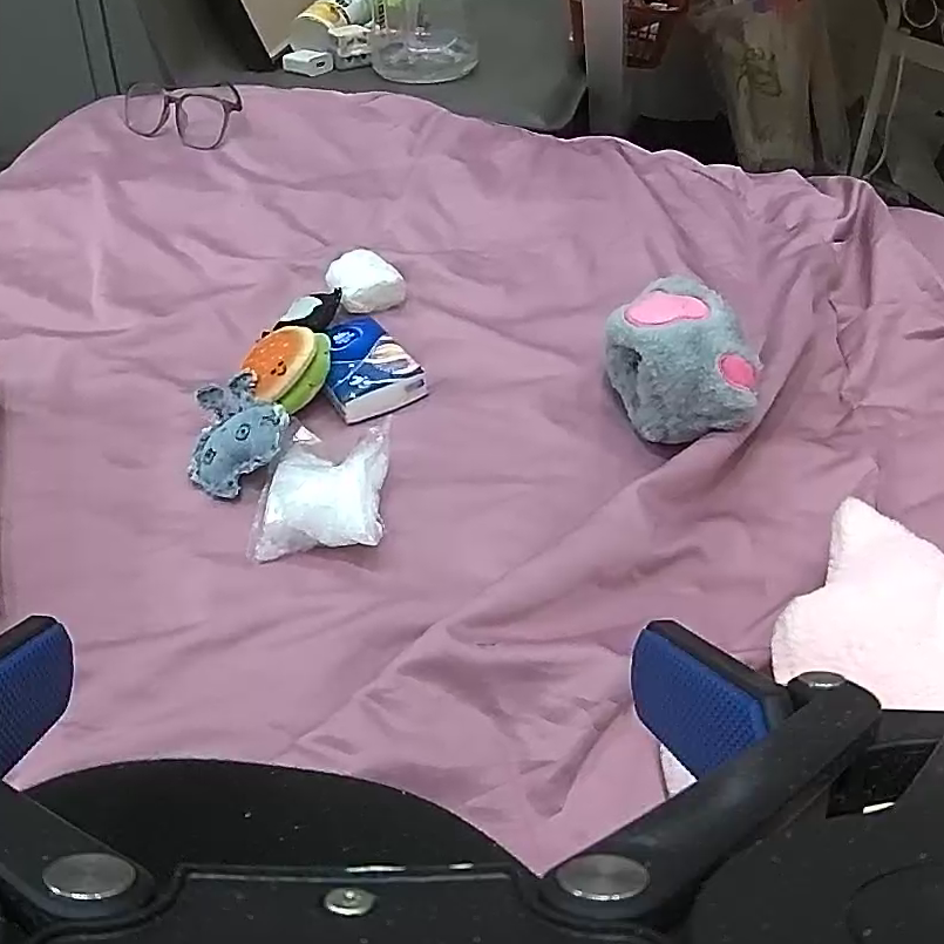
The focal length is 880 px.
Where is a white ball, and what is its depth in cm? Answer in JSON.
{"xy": [366, 280], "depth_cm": 56.8}
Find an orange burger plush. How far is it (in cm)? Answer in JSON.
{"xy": [286, 365], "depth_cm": 49.1}
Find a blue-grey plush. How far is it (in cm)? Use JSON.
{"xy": [239, 441], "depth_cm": 46.8}
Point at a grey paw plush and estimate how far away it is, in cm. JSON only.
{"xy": [683, 374], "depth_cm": 43.1}
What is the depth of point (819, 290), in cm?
53.8
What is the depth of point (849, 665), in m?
0.32
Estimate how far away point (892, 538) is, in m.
0.36
